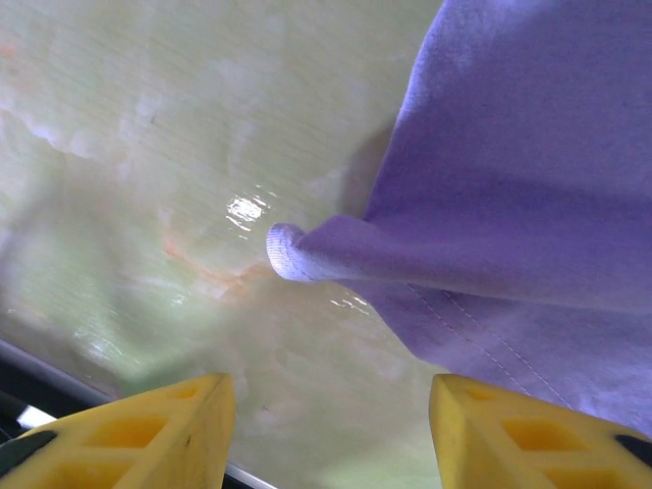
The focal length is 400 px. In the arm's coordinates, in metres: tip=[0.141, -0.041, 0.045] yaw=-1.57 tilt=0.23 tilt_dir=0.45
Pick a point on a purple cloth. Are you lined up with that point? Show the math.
Purple cloth: pixel (499, 249)
Spot straight below the gripper: (342, 302)
Gap right in the image: about 0.041 m
Gap up in the image: about 0.025 m
Image right, in the arm's axes = (cos(yaw), sin(yaw)) = (cos(-1.57), sin(-1.57)) = (0.001, -1.000)
Image up, in the arm's axes = (-sin(yaw), cos(yaw)) = (1.000, 0.001)
Move = gap right * image right + gap up * image up = 0.041 * (0.001, -1.000) + 0.025 * (1.000, 0.001) = (0.025, -0.041) m
Goal = tip + move = (0.141, -0.041) + (0.025, -0.041) = (0.166, -0.082) m
Length of the move = sqrt(0.025^2 + (-0.041)^2) = 0.048 m
Lined up (within 0.02 m)? 0.048 >= 0.02, so no
